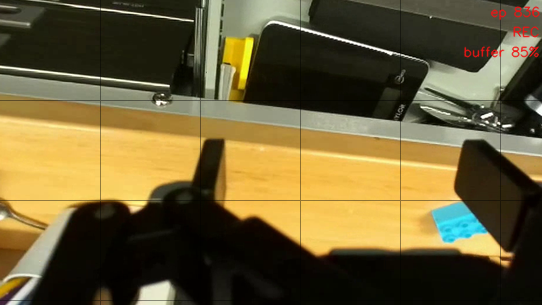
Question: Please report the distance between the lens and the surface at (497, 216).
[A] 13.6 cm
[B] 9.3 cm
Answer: A

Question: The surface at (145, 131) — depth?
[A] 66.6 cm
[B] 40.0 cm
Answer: B

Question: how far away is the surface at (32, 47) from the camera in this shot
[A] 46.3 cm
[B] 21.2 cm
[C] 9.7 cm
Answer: A

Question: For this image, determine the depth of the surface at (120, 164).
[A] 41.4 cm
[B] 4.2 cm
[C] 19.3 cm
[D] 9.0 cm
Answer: A

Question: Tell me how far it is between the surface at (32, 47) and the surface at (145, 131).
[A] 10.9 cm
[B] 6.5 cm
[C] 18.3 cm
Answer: C

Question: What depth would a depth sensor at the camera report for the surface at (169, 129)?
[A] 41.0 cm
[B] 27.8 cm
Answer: A

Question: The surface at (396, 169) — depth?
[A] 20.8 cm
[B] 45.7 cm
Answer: B

